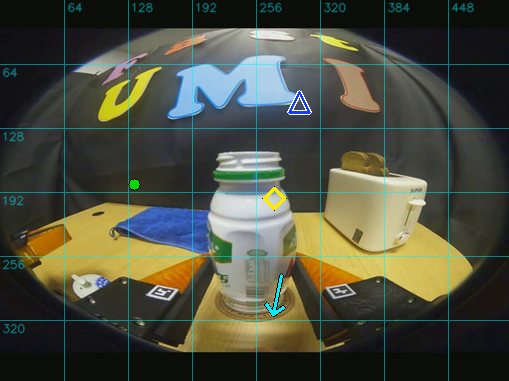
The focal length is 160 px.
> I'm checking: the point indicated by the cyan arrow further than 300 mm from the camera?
no
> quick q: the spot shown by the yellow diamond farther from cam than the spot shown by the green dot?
no
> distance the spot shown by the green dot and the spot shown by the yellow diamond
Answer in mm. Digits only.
572
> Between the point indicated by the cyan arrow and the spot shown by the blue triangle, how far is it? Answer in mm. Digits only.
445
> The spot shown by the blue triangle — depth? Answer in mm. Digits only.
312
